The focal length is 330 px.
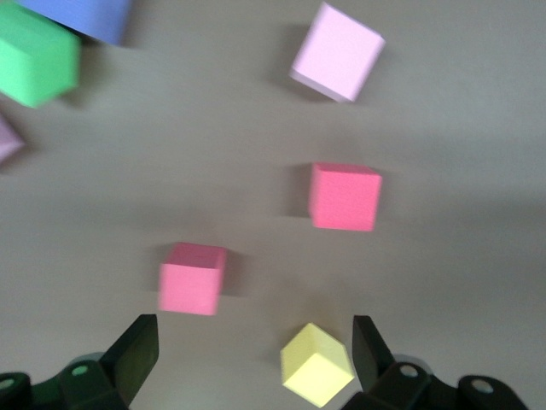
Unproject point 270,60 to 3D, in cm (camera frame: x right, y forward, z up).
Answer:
(-0.6, 35.6, 16.0)

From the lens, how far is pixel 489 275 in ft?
1.41

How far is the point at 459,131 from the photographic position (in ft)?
1.24

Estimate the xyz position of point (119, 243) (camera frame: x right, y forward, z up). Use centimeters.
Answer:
(-19.6, 41.5, -4.4)

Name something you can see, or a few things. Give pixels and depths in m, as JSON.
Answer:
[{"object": "yellow cube", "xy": [317, 364], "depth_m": 0.396}, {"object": "pinkish-red cube", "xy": [192, 278], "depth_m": 0.362}]

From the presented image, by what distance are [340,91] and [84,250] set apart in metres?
0.36

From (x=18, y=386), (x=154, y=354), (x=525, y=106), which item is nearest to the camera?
(x=18, y=386)

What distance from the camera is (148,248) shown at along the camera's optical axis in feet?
1.37

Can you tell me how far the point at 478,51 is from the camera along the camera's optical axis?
35.4 centimetres

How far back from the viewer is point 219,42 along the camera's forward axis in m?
0.35

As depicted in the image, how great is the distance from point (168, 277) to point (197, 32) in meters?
0.26

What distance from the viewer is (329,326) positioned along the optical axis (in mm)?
451

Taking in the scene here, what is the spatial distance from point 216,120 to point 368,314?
318 mm

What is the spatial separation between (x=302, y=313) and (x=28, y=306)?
368mm

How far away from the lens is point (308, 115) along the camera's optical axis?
373 millimetres

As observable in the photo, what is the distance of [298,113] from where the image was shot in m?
0.37

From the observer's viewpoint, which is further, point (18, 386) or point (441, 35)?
point (441, 35)

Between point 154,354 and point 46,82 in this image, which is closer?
point 154,354
